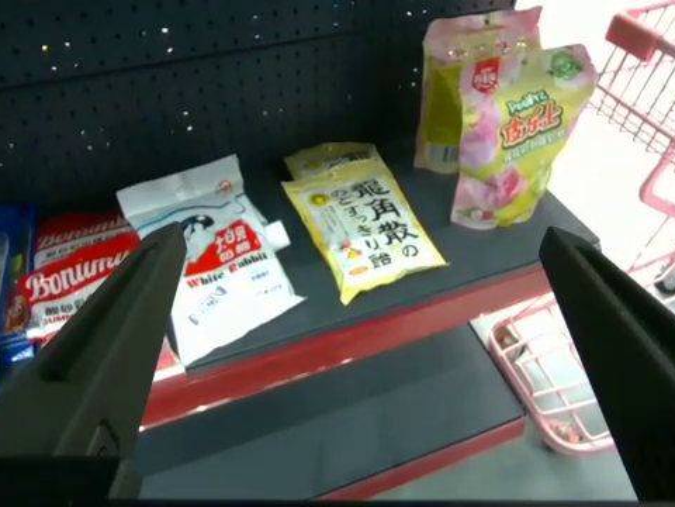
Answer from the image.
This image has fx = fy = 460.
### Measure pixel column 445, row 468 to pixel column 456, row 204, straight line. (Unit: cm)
55.3 cm

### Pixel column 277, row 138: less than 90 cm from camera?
Yep

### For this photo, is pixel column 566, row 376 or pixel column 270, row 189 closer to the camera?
Pixel column 270, row 189

